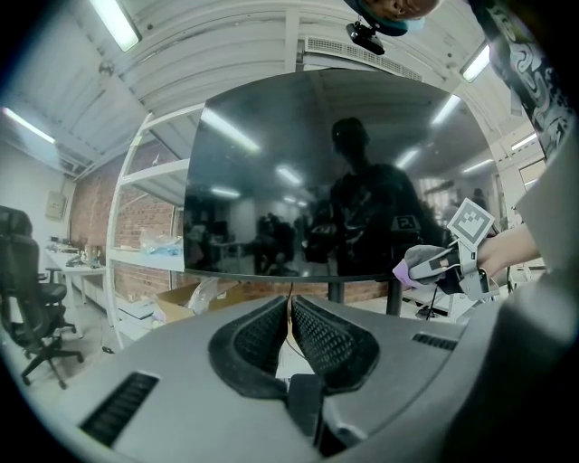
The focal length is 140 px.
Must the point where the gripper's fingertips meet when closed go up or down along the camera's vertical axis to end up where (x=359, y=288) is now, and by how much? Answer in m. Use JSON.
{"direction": "down", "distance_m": 0.496}

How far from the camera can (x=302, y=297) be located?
9.8 centimetres

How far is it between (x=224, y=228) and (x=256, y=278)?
0.530ft

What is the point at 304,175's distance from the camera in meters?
0.325

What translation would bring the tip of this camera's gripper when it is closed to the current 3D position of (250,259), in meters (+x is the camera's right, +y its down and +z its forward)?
(-0.110, 0.028, 0.228)

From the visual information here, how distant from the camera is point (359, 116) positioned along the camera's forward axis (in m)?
0.300

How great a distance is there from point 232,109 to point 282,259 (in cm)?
54.3

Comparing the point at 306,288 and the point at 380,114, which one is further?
the point at 306,288

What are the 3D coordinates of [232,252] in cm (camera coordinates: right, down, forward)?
(-15.6, 6.6, 34.9)

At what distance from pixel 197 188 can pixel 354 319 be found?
0.497 metres

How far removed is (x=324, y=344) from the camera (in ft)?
0.219

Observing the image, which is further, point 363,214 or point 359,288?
point 359,288

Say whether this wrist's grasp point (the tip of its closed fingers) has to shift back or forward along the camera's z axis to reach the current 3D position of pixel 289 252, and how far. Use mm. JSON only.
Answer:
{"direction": "forward", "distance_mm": 211}

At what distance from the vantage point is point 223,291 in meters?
0.588

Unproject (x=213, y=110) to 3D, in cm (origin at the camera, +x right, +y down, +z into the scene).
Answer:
(-30.2, -46.6, 39.3)

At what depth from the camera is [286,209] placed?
0.329 m

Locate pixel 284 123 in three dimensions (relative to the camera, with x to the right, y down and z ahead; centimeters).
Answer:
(-1.5, -30.8, 34.0)

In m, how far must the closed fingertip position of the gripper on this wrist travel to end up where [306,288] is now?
1.105

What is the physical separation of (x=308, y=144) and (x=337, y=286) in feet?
1.412

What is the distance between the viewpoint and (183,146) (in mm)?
861

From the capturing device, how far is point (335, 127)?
314 mm

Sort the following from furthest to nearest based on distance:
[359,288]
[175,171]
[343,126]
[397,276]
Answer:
[359,288] → [175,171] → [343,126] → [397,276]

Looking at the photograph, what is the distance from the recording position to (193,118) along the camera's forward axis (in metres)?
0.637

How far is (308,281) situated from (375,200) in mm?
251

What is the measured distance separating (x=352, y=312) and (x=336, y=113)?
0.464 metres

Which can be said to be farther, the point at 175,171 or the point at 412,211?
the point at 175,171

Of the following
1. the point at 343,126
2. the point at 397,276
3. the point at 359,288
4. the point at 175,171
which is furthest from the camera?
the point at 359,288
